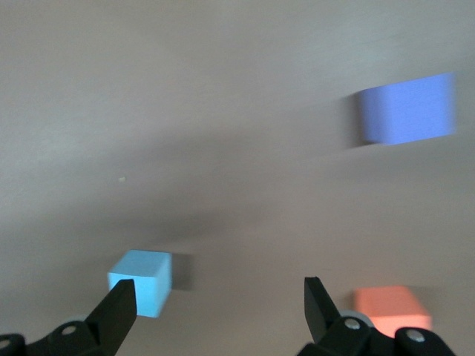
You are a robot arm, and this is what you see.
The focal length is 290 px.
<question>A person faces the camera. To push the blue block at (142,282) toward the orange block at (390,308), which way should they slide it, their left or right?</question>
<answer>left</answer>
<question>Want the orange block at (390,308) farther from the image centre? Push it from which side, right or left?</question>
<answer>left</answer>
<question>To stack the purple block at (408,109) on top of the blue block at (142,282), which way across the picture must the purple block at (408,109) be moved, left or right?</question>
<answer>left</answer>
<question>Which side of the purple block at (408,109) would you tap to send it toward the middle of the picture, right or left?</question>
<answer>right</answer>
